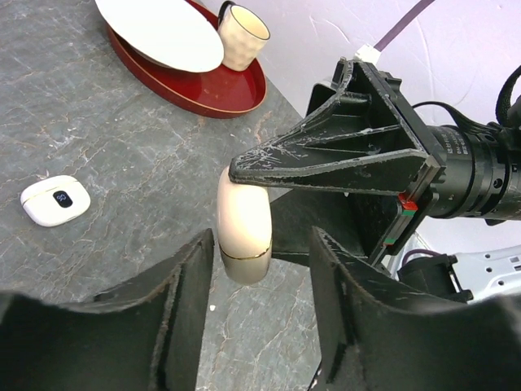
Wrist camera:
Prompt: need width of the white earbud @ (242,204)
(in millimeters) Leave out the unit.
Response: 22

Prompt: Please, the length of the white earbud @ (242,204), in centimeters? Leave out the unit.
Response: 4.3

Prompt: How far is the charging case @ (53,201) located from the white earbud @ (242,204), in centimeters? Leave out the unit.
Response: 25.2

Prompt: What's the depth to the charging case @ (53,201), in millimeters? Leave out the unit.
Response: 294

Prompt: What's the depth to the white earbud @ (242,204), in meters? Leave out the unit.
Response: 0.127

